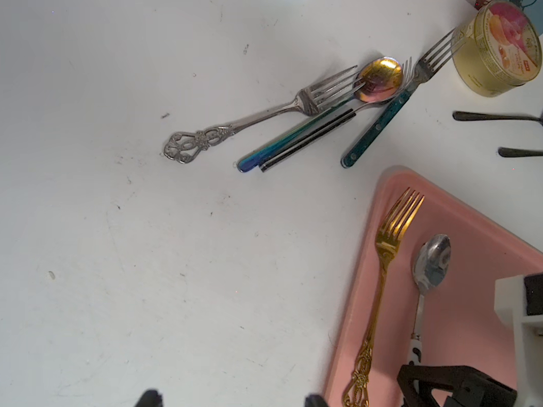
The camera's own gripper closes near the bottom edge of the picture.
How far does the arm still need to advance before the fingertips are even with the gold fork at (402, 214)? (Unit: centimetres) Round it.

approx. 25cm

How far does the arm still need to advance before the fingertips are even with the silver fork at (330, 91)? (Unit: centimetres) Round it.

approx. 31cm

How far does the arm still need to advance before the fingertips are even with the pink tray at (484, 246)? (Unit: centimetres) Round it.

approx. 26cm

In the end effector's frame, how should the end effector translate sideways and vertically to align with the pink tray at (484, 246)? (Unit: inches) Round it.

right by 11in, then down by 5in

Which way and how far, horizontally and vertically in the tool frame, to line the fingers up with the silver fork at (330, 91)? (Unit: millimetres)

right by 96mm, then up by 29mm

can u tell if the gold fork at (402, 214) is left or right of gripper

right

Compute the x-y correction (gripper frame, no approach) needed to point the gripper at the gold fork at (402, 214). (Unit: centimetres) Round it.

right by 17cm, then down by 7cm

